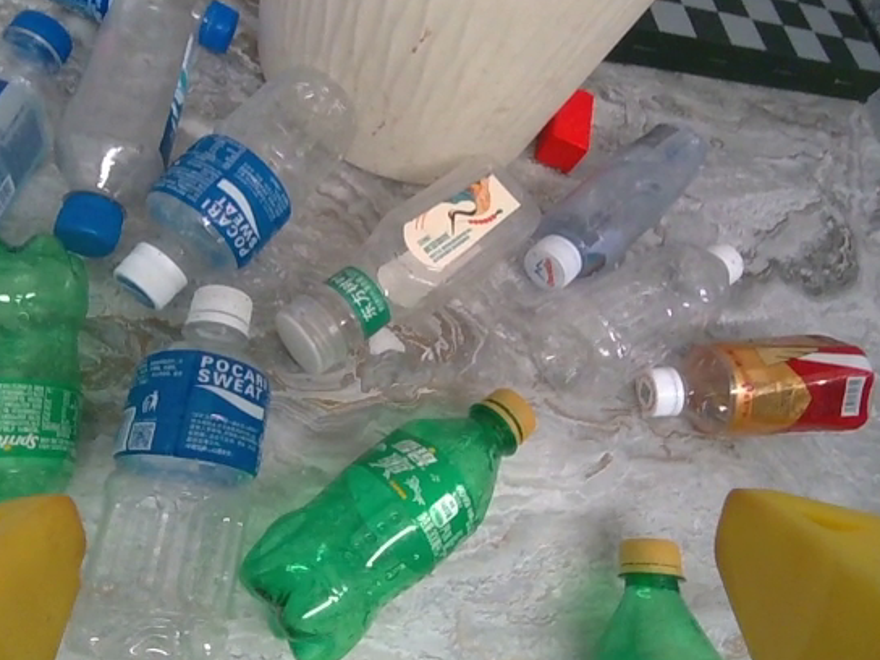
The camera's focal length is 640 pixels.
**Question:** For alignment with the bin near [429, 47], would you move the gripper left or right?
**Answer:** Right.

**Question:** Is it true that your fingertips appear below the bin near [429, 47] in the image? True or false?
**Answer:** True.

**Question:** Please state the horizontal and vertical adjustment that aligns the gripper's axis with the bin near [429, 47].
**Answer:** Right by 1.7 cm, up by 4.4 cm.

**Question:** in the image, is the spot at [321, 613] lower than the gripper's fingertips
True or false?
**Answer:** True.

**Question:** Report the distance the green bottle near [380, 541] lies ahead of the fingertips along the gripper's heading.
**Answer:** 12.7 cm.

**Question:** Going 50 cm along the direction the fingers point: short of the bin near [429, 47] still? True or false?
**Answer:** False.

